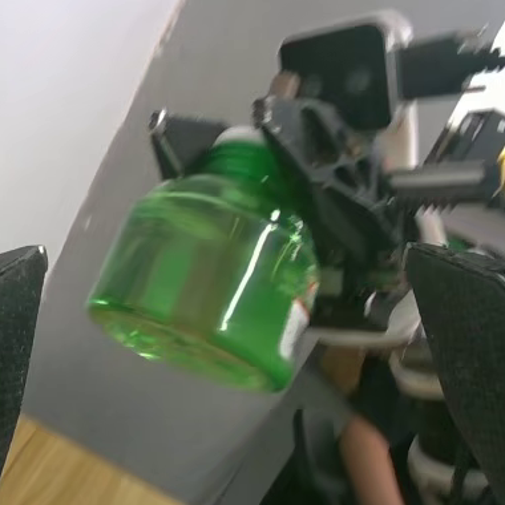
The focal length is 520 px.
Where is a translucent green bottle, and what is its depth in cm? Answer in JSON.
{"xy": [206, 287], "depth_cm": 12.8}
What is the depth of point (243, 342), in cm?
12.6
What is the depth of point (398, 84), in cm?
20.0
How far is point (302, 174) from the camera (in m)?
0.15
